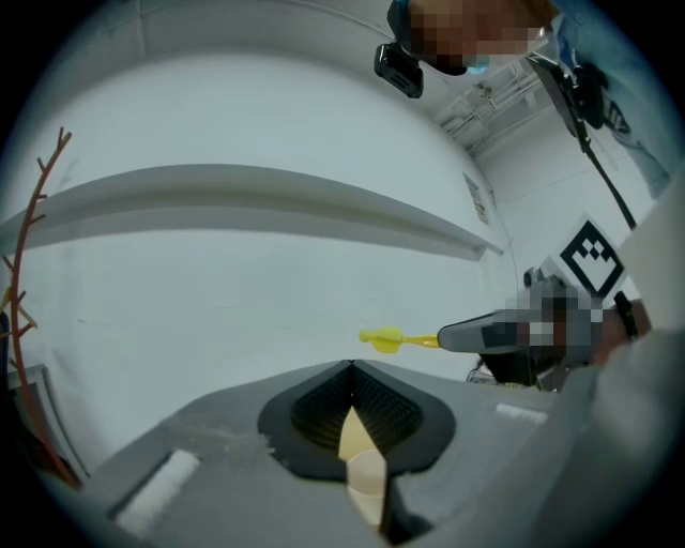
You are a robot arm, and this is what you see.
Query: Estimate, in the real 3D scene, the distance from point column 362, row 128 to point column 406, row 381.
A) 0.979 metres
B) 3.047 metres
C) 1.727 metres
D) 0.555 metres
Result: A
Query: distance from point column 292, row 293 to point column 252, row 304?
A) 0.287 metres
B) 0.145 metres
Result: B
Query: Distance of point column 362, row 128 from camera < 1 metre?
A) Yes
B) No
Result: A
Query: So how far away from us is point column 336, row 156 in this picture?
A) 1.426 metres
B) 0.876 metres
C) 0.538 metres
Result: C
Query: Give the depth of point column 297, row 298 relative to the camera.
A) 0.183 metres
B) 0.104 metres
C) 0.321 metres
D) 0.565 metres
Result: D
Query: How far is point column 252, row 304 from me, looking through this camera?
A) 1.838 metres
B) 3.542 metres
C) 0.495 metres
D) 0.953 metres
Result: C
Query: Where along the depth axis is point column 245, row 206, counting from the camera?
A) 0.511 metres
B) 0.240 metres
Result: A
